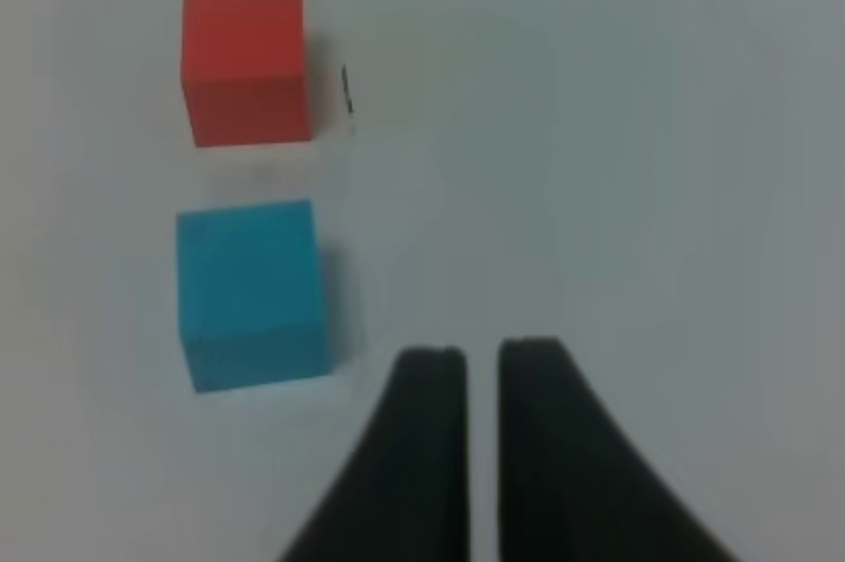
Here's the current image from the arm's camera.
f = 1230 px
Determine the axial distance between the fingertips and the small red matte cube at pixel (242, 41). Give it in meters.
0.275 meters
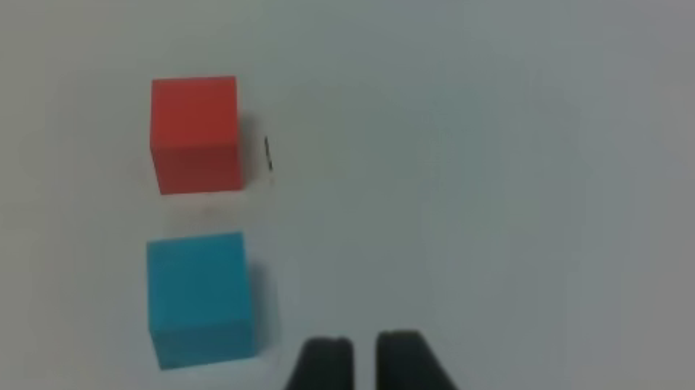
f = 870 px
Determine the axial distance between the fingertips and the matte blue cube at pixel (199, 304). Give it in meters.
0.198 meters
